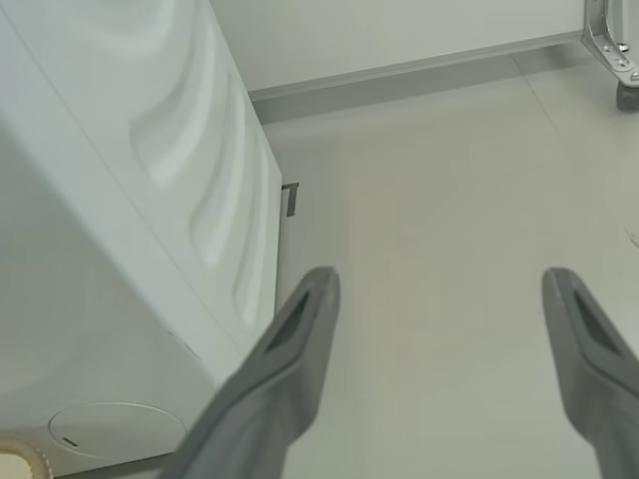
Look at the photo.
[request] Report the depth value at pixel (48,84).
a: 35.1 centimeters b: 60.4 centimeters c: 103.8 centimeters
[reply] a: 35.1 centimeters
[request] please estimate depth for pixel (125,301)
a: 40.1 centimeters b: 166.3 centimeters c: 64.5 centimeters d: 103.6 centimeters
[reply] a: 40.1 centimeters
[request] Quick one: pixel (34,442) or pixel (121,236), which is farther out from the camera?
a: pixel (34,442) b: pixel (121,236)
[reply] a: pixel (34,442)
[request] what is distance of pixel (0,170) to the camera
a: 15.0 centimeters b: 32.8 centimeters
[reply] b: 32.8 centimeters
[request] whats closer to the camera pixel (531,207) or pixel (250,311)
a: pixel (531,207) b: pixel (250,311)
[reply] b: pixel (250,311)
